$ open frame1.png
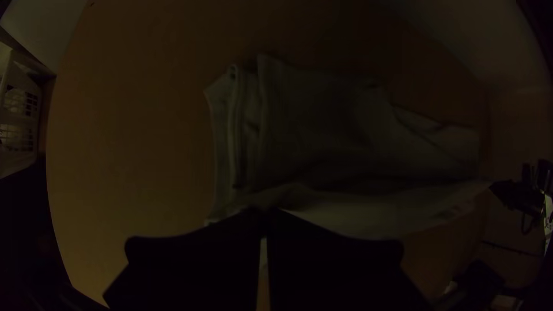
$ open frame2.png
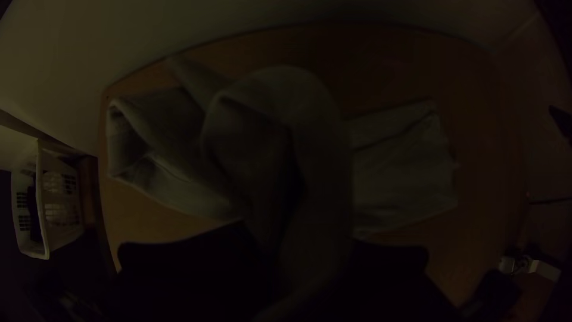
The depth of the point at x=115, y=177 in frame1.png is 18.4 cm.
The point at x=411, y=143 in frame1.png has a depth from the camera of 20.1 cm.
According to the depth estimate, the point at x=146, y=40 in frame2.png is 28.5 cm from the camera.
